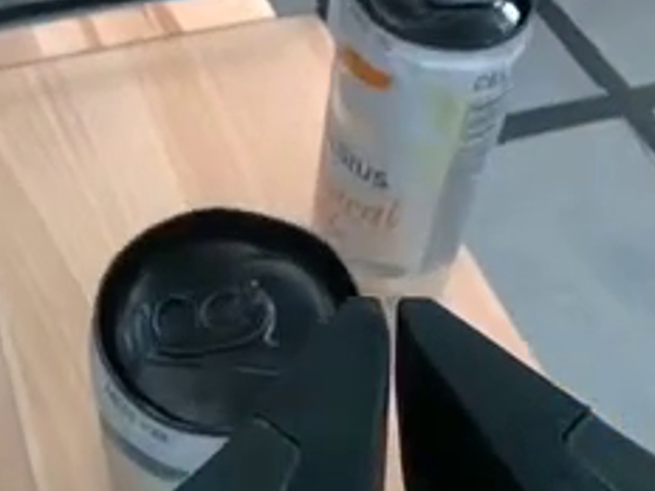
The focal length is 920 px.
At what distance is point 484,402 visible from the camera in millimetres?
78

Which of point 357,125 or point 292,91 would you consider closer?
point 357,125

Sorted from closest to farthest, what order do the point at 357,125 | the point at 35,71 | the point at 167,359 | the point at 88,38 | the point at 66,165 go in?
the point at 167,359 → the point at 357,125 → the point at 66,165 → the point at 35,71 → the point at 88,38

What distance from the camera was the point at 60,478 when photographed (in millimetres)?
323

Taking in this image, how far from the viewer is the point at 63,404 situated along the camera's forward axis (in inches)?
13.34

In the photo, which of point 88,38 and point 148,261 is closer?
point 148,261

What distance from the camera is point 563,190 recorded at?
1.782 metres

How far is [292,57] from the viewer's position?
470mm

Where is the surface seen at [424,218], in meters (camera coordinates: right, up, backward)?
(0.032, 0.009, -0.304)

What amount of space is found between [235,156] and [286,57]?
0.076 m

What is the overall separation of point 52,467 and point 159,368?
0.537 ft

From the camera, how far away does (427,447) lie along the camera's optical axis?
88 millimetres

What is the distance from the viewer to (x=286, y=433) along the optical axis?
73 mm

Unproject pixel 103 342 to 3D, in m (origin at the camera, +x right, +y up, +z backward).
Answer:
(-0.045, -0.019, -0.185)

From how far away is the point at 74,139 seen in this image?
41.7 centimetres

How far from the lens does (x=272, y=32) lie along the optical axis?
47.9cm

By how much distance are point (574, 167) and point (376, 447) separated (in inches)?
71.99

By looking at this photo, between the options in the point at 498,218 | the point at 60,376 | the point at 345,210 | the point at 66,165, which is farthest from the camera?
the point at 498,218

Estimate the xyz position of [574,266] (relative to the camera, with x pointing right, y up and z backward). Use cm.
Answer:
(44.6, -3.6, -166.9)

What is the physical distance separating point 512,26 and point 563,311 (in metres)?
1.401

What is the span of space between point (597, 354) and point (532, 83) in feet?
2.219

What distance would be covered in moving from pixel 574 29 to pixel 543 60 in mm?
153

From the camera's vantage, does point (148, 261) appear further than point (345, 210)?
No
